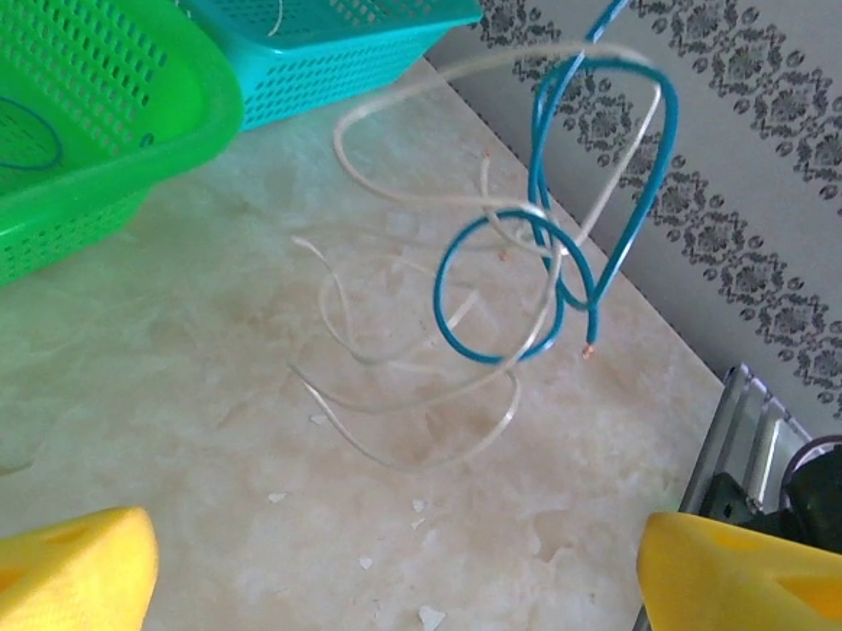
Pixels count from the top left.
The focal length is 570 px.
Prompt: Would pulling the green basket located at x=86, y=94 to the right bring it closer to the centre of the photo?
Response: yes

Prompt: If someone accidentally deleted half the image and the part of the green basket located at x=86, y=94 survived, which half went, right or left?
Response: right

